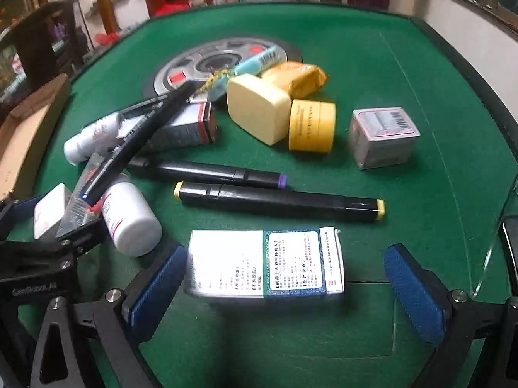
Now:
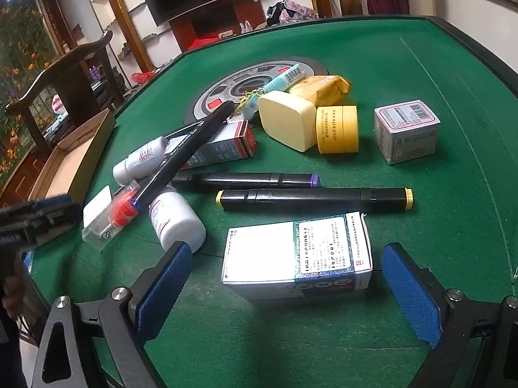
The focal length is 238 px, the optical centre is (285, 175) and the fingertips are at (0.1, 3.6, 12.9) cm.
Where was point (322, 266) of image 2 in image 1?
[293, 284]
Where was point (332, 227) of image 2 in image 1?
[305, 242]
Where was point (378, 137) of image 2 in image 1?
[353, 140]
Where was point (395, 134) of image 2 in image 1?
[374, 142]
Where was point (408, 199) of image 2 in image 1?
[379, 211]
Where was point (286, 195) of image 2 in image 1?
[252, 195]
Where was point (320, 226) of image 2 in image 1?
[292, 239]
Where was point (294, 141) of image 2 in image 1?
[262, 132]
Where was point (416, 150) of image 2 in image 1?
[389, 158]
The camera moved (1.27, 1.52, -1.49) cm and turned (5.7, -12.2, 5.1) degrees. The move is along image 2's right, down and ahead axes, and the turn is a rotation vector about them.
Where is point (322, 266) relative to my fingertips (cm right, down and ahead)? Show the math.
Same point in image 1: (293, 284)
Lens distortion: small
Without the rotation = (293, 284) rotated by (-5.7, 12.2, -5.1) degrees = (359, 315)
Disparity in y = 315 - 266 = 49 px
Pixels from centre = 315 - 175 = 140 px
Depth = (focal length × move down - pixels from centre × move ahead) / disparity = (238 × 1.52 - 140 × (-1.49)) / 49 = (361.76 - (-208.6)) / 49 = 570.36 / 49 = 11.6 cm
Right of the camera ≈ 2.0 cm
Down from the camera ≈ 4.7 cm
From the fingertips = (right, down, depth) - fingertips = (2.0, 4.7, 11.6) - (0.1, 3.6, 12.9) = (1.9, 1.1, -1.3) cm
Between the fingers? yes
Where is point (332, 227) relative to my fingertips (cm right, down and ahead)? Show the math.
Same point in image 1: (305, 242)
Lens distortion: small
Without the rotation = (305, 242) rotated by (-5.7, 12.2, -5.1) degrees = (367, 268)
Disparity in y = 268 - 227 = 41 px
Pixels from centre = 268 - 175 = 93 px
Depth = (focal length × move down - pixels from centre × move ahead) / disparity = (238 × 1.52 - 93 × (-1.49)) / 41 = (361.76 - (-138.57)) / 41 = 500.33 / 41 = 12.2 cm
Right of the camera = (x - centre x) × depth / focal length = (332 - 285) × 12.2 / 238 = 2.4 cm
Down from the camera = (y - centre y) × depth / focal length = (227 - 175) × 12.2 / 238 = 2.7 cm
From the fingertips = (right, down, depth) - fingertips = (2.4, 2.7, 12.2) - (0.1, 3.6, 12.9) = (2.3, -0.9, -0.7) cm
Between the fingers? maybe
